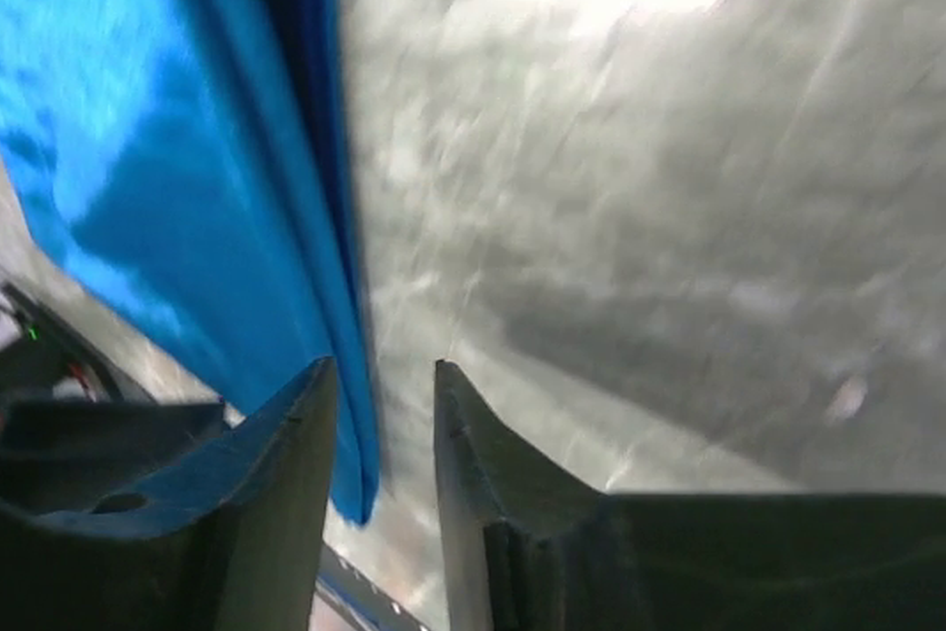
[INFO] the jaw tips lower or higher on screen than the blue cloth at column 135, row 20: Lower.
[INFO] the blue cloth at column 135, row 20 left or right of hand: Left.
